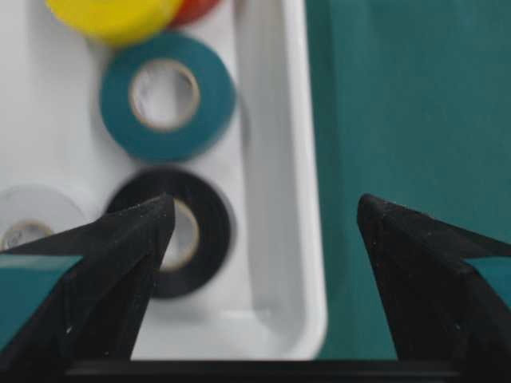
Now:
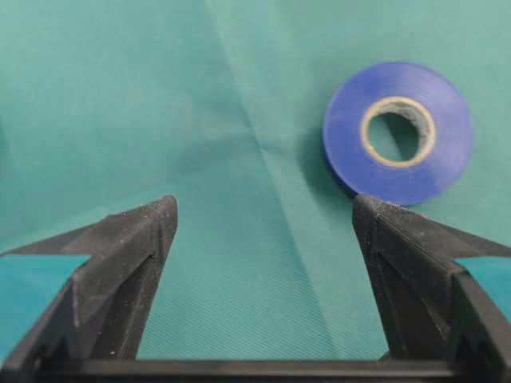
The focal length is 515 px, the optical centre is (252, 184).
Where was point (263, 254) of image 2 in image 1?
out of view
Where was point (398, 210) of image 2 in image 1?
on the gripper
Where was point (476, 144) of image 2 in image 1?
out of view
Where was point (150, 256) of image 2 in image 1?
on the gripper
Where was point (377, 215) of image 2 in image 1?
on the gripper
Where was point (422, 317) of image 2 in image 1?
on the gripper
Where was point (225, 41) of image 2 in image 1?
out of view
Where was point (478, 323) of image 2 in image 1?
on the gripper
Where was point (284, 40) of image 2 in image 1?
out of view
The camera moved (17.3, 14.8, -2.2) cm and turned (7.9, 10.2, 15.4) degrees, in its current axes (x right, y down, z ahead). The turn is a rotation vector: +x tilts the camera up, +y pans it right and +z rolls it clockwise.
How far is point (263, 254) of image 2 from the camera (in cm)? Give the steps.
In image 1: out of view, so can't triangulate
Depth by eye ~ 27.0 cm
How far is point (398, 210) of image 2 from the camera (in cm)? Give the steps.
In image 1: it moves with the camera, so can't triangulate
Depth by eye ~ 14.3 cm
